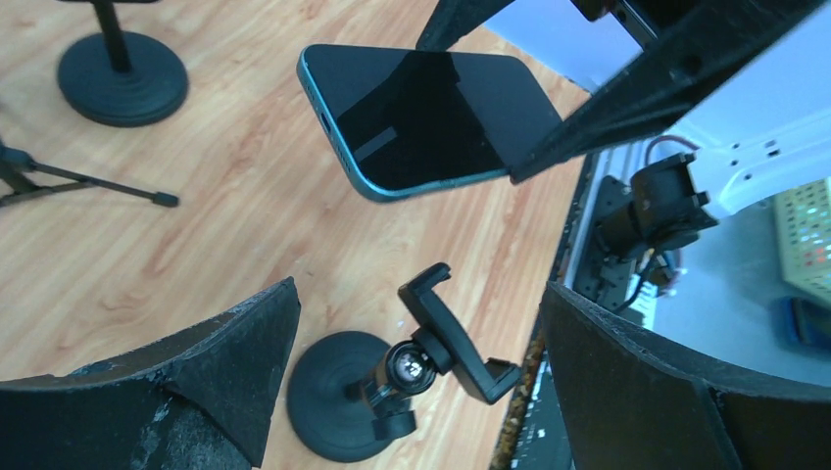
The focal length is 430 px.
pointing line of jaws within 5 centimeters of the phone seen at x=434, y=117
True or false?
True
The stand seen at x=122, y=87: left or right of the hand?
Left
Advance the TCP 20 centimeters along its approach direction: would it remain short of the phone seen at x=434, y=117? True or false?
False
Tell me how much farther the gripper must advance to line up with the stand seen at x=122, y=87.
Roughly 292 millimeters
